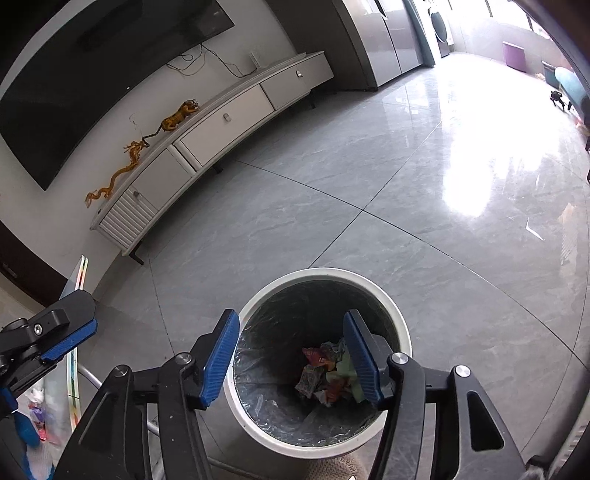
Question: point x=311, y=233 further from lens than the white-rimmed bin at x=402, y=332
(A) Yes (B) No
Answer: (A)

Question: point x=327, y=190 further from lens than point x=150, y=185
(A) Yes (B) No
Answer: (B)

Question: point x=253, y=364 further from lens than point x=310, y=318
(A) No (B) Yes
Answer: (A)

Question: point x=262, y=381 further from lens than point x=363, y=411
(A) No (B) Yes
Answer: (B)

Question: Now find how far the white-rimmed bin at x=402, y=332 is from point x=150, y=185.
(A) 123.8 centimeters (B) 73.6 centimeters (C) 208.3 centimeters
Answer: (A)

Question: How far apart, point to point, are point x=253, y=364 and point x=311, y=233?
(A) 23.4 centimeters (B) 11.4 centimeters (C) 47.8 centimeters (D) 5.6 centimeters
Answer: (C)

